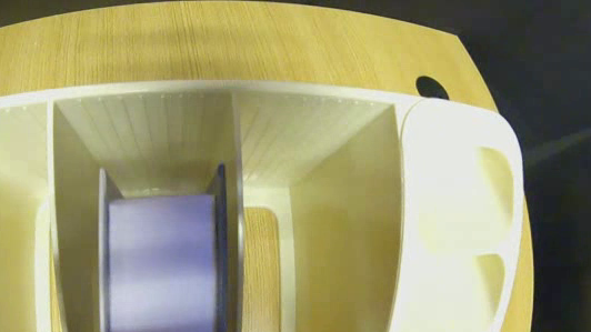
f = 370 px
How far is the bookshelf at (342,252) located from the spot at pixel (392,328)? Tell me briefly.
Around 2.9 in.
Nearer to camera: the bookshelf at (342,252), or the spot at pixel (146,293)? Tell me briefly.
The spot at pixel (146,293) is closer.
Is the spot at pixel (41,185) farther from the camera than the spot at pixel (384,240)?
Yes
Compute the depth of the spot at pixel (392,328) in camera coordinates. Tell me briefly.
It's about 6.4 in away.
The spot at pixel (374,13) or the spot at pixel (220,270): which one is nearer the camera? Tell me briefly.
The spot at pixel (220,270) sits closer.
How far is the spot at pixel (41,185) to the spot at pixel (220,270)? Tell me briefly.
The distance is about 8.4 in.
